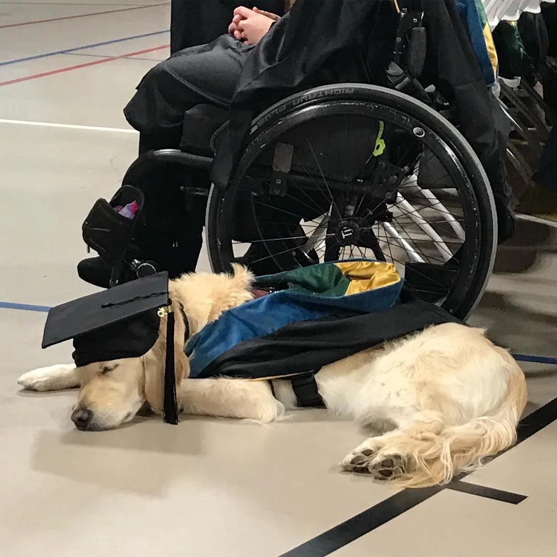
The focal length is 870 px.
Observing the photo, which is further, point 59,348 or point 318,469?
point 59,348

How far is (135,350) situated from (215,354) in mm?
273

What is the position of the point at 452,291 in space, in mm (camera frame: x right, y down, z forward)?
(496, 38, 2496)

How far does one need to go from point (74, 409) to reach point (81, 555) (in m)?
0.53

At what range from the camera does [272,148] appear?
2.51 meters

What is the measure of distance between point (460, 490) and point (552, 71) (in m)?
2.18

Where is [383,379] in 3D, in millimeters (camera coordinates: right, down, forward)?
(263, 252, 2180)

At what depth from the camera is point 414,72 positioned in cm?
237

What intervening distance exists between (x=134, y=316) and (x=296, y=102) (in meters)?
0.77

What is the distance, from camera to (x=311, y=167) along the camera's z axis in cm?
250

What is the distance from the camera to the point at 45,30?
905 cm

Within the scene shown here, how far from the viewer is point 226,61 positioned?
2.64 m

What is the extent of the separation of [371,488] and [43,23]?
8825 millimetres

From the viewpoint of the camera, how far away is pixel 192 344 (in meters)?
2.29

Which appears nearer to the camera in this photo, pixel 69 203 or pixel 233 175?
pixel 233 175

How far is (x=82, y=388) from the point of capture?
7.04 feet

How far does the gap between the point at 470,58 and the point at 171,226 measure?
3.53ft

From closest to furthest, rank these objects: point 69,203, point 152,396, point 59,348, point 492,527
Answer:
point 492,527
point 152,396
point 59,348
point 69,203

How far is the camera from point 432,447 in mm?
1946

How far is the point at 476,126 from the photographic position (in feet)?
7.85

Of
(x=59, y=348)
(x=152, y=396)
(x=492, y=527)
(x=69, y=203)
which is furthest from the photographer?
(x=69, y=203)

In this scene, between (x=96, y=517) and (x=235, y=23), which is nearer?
(x=96, y=517)

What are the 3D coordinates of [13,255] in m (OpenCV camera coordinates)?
(-1.01, -0.09, 3.32)
